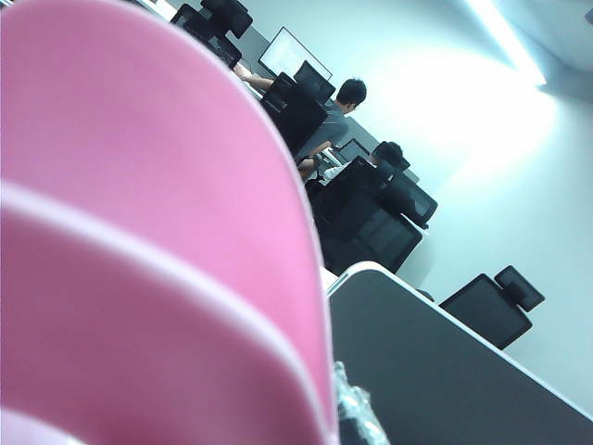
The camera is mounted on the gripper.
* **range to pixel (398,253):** 7.1 feet.
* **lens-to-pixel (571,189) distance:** 11.2 feet.
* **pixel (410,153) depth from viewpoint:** 15.0 feet.
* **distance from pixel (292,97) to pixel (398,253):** 4.9 feet.
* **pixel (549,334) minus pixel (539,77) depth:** -3.8 feet.
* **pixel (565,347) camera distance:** 9.4 feet.
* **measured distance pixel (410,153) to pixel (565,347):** 7.9 feet.
